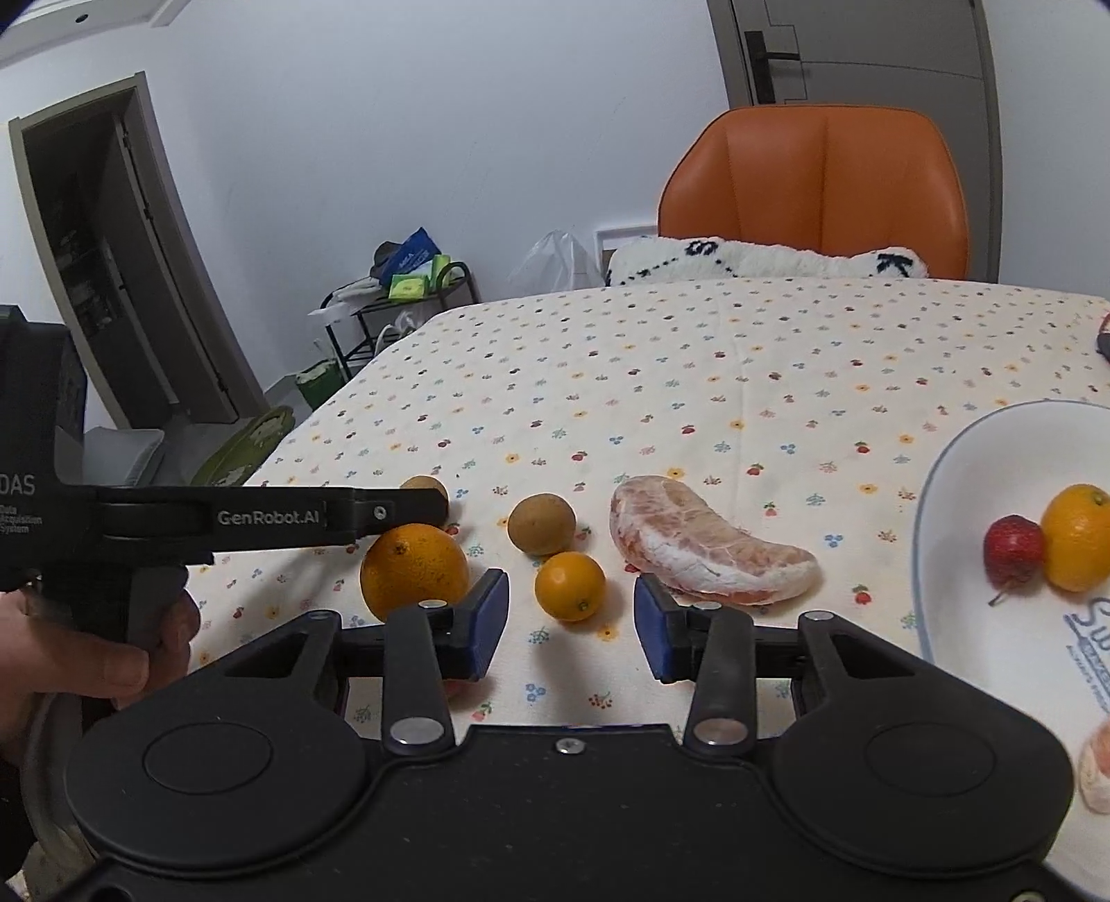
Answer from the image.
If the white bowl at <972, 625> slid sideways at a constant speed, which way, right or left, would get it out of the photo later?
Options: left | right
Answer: left
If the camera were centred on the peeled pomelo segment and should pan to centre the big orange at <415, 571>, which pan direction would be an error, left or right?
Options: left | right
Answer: right
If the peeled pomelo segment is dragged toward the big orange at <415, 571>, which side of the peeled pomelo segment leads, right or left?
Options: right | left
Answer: left
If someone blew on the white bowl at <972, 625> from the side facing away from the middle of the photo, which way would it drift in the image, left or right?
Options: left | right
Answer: left
